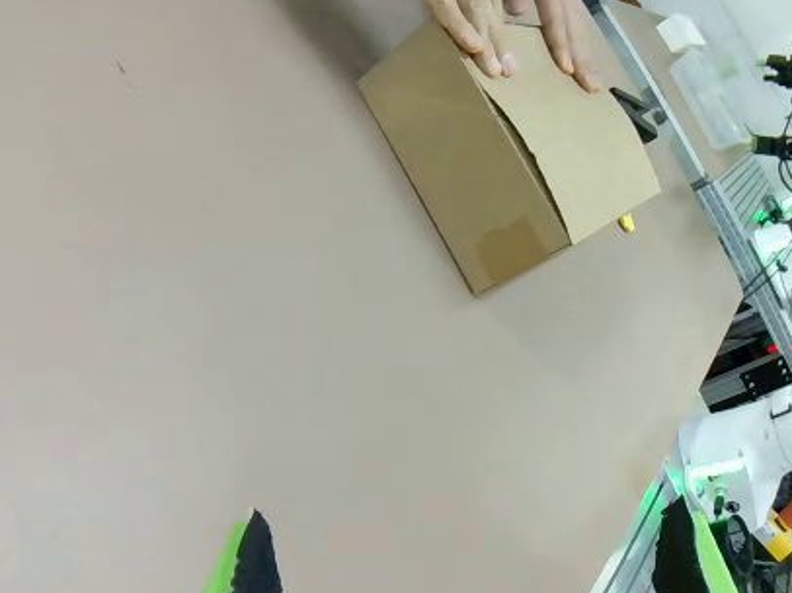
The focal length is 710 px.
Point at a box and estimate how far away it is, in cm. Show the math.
Pixel: (510, 147)
Endpoints: (466, 56), (572, 244)
Span in pixels = √((572 − 466)² + (244 − 56)²) = 216 px
True span ≈ 14.3 cm
Depth = focal length × true span ÷ span in pixels = 710 × 14.3 ÷ 216 = 47.0 cm
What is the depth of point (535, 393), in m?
0.51
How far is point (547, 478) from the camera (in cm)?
48.1
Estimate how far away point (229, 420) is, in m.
0.32
